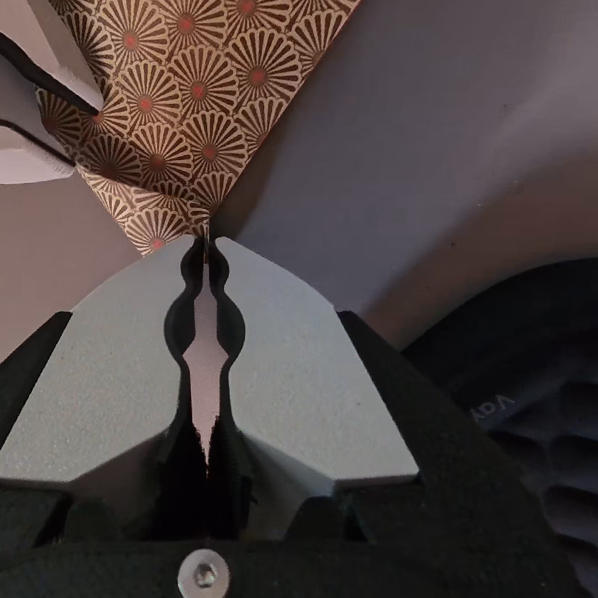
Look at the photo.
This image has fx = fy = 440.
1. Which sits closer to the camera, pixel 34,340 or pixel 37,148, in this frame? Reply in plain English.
pixel 34,340
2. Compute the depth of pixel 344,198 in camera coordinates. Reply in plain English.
I'd say 13.4 cm.
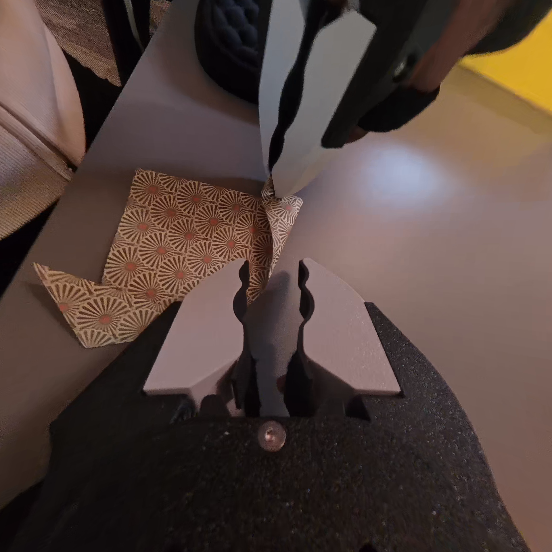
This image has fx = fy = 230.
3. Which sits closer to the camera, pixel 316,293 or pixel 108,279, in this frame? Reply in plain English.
pixel 316,293
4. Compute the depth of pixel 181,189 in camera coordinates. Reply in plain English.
I'd say 14.8 cm.
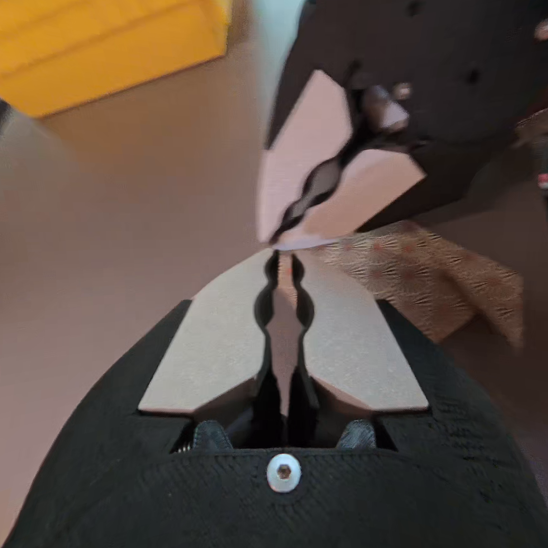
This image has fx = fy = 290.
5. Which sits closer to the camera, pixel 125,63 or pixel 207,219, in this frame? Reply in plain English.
pixel 207,219
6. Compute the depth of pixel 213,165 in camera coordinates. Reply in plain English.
I'd say 25.0 cm.
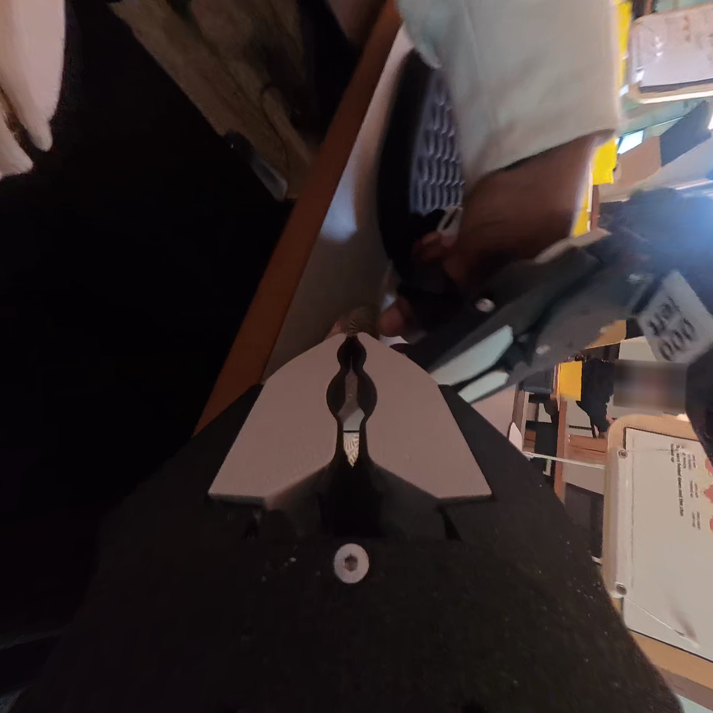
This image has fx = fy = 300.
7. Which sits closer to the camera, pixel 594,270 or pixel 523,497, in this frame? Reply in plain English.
pixel 523,497
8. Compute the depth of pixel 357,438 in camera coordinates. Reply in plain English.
I'd say 17.4 cm.
